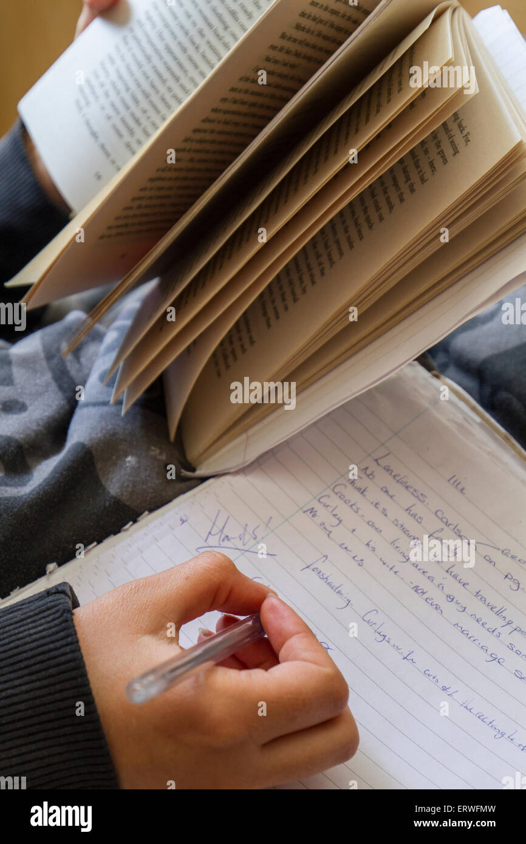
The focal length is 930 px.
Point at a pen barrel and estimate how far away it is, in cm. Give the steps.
Position in the image: (195, 660)
Edge pixels: (127, 697), (261, 625)
Size in the image = √((261 - 127)² + (697 - 625)²) = 152 px
Physical size ≈ 5.5 cm
Distance = focal length × physical size / size in the image = 930 × 5.5 / 152 = 33.7 cm
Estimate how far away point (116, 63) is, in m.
0.475
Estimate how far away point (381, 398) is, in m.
0.489
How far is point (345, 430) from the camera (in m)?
0.479
